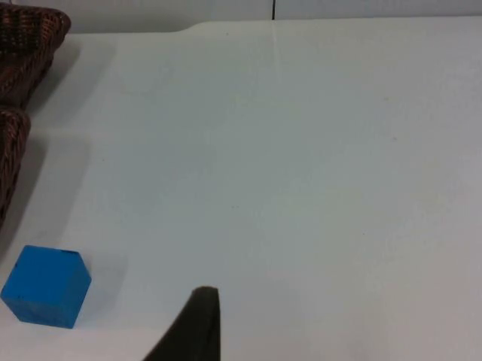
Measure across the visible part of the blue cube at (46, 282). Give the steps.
Actual span ≈ 6.5 cm
Edges: (39, 323), (52, 249)
Apparent span = √((52 - 39)² + (323 - 249)²) = 75 px
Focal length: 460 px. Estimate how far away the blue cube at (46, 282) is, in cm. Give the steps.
Depth = focal length × actual span / apparent span = 460 × 6.5 / 75 = 39.9 cm
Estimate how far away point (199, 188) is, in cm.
50.5
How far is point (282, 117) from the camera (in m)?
0.580
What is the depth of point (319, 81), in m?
0.626
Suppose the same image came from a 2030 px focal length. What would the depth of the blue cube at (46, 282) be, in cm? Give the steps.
Depth = focal length × actual span / apparent span = 2030 × 6.5 / 75 = 175.9 cm
